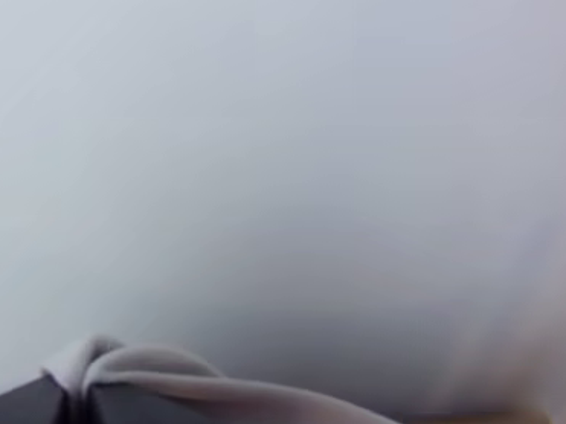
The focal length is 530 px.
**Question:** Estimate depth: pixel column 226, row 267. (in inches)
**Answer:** Approximately 20.4 inches.

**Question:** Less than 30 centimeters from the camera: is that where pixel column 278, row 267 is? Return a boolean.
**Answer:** False

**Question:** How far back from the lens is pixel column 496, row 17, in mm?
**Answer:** Roughly 488 millimeters from the viewpoint.

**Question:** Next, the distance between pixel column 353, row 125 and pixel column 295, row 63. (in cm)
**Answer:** Just about 8.6 centimeters.

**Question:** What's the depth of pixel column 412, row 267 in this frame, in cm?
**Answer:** Approximately 61.6 centimeters.

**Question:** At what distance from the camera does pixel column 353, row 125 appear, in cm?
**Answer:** Maybe 48.9 centimeters.

